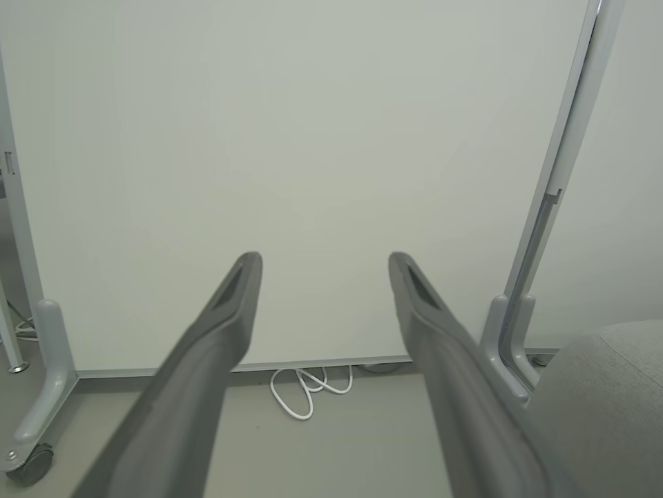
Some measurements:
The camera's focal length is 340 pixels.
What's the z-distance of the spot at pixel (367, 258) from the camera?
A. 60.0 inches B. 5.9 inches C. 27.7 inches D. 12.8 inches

C

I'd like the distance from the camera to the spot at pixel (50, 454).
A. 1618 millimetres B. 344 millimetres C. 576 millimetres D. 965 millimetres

C

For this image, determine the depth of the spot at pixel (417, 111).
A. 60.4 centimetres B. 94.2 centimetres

A

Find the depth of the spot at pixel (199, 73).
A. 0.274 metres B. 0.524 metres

B

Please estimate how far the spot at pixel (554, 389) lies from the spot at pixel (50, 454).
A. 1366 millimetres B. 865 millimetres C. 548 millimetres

B

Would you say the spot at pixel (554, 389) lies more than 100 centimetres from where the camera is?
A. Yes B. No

B

